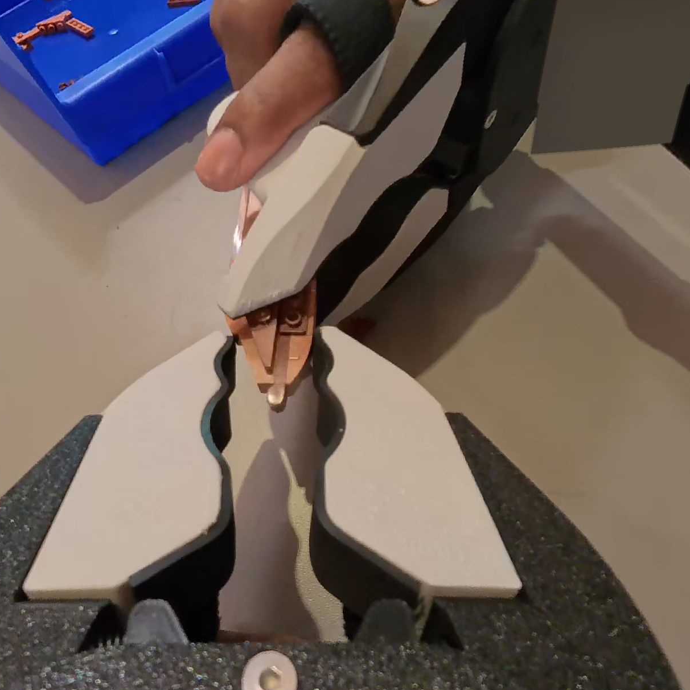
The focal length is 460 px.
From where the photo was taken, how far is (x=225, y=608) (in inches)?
5.97

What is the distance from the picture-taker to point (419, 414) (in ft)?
0.318

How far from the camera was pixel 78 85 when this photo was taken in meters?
0.230

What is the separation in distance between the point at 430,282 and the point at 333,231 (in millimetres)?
100

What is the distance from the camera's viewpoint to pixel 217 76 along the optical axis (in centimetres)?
29.3

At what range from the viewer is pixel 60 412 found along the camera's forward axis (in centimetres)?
19.0

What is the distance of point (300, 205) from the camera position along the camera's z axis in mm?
121

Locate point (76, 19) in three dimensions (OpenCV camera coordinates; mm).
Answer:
(-222, -266, 360)

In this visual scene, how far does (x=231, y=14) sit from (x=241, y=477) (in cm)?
15.6

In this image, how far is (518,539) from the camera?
0.237 ft

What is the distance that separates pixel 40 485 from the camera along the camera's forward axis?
70 millimetres

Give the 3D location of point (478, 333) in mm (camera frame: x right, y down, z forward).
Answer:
(54, -4, 207)

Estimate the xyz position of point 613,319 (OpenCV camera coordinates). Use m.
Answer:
(0.107, -0.009, 0.209)

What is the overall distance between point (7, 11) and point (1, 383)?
0.394m

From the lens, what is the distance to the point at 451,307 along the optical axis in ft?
0.703

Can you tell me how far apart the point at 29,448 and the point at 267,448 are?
0.108 m
